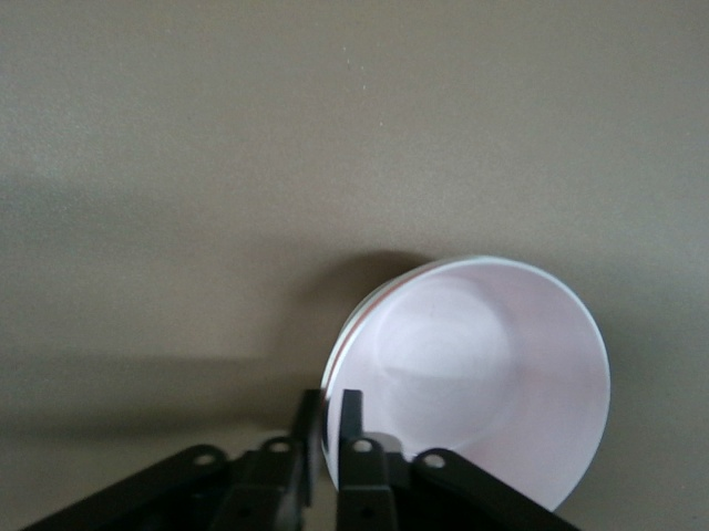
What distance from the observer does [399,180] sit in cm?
19.7

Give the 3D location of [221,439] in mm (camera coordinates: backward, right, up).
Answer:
(-188, -60, -75)

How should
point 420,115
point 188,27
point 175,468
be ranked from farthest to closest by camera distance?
point 420,115 > point 188,27 > point 175,468

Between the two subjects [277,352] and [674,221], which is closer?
[277,352]

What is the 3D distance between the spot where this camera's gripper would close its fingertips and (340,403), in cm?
1.3

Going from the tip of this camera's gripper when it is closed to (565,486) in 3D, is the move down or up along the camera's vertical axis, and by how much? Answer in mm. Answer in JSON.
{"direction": "down", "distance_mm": 24}

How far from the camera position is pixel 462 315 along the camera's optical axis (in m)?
0.192

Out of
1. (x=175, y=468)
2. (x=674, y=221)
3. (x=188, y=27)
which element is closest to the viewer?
(x=175, y=468)

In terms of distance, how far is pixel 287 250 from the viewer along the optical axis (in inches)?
7.41

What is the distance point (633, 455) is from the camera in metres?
0.242

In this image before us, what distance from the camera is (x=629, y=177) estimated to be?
0.735 ft

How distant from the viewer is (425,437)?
197 millimetres

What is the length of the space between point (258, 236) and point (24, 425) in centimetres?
12.0

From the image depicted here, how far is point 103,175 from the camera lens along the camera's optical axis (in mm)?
168

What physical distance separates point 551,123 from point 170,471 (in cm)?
21.5

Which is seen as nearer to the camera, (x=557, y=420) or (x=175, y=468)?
(x=175, y=468)

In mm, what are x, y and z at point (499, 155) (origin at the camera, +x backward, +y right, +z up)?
(-207, 68, 56)

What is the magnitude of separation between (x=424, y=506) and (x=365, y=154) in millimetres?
140

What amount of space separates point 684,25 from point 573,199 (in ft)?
0.361

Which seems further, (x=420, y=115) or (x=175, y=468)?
(x=420, y=115)

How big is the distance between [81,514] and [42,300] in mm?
110

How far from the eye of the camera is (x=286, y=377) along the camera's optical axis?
0.193 metres

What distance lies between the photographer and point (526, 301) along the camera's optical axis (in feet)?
0.586

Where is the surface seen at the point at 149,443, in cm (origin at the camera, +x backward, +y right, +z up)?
(-18.1, -8.9, -7.4)

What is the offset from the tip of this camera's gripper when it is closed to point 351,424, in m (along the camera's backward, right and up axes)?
(0.029, 0.008, 0.014)

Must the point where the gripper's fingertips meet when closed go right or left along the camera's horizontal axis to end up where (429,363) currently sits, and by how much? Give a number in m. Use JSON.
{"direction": "right", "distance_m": 0.043}

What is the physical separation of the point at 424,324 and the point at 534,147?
0.104 meters
